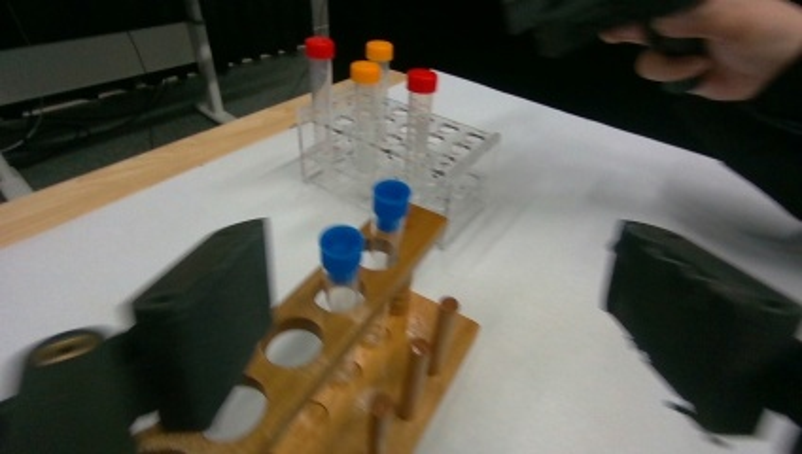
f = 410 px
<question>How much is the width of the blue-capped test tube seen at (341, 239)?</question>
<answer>1.2 cm.</answer>
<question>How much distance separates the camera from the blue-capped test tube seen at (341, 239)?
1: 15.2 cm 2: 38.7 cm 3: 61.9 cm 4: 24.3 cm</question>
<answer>1: 15.2 cm</answer>
